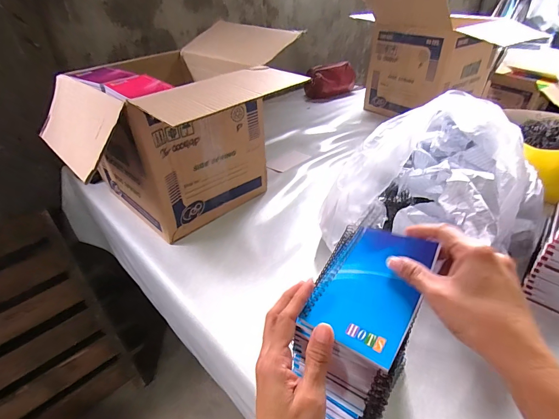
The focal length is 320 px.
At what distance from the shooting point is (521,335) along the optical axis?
0.210 m

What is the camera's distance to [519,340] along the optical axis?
0.684 feet

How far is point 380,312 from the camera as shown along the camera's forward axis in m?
0.276

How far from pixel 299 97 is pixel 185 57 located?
2.018 feet

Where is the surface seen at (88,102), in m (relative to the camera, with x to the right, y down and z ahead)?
(-0.335, -0.187, 0.549)

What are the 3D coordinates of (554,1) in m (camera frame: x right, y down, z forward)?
(1.556, -1.176, 1.875)

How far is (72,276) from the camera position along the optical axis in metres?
0.990

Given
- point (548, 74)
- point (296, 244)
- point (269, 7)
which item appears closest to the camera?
point (296, 244)

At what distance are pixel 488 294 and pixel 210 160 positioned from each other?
51.2 centimetres

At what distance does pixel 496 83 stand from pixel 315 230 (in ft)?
5.523

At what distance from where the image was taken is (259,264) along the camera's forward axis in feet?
1.915

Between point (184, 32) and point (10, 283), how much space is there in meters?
0.961

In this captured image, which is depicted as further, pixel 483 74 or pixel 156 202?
pixel 483 74

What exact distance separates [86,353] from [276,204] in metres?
0.855

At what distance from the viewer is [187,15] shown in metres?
1.091

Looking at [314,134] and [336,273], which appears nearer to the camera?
[336,273]

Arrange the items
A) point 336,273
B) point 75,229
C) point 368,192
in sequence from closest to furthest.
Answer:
point 336,273 → point 368,192 → point 75,229

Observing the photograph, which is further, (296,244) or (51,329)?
(51,329)

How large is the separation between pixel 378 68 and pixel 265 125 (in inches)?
16.90

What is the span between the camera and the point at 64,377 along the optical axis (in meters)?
1.004

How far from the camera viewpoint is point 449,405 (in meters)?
0.391

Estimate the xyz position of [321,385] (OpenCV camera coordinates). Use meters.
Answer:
(0.031, 0.132, 0.241)

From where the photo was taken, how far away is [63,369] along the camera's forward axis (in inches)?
39.49
